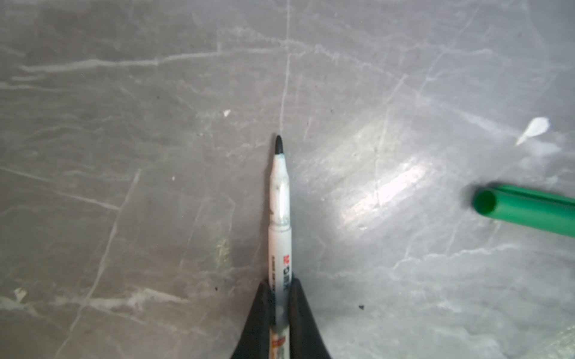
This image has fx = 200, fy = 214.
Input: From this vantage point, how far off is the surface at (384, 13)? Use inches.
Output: Approx. 3.0 inches
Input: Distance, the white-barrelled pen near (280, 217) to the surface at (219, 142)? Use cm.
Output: Approx. 3.9 centimetres
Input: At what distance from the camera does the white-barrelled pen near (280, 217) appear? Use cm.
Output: Approx. 8.5 centimetres
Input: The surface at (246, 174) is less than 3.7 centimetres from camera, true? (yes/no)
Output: No
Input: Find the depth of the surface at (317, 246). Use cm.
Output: Approx. 9.2 centimetres
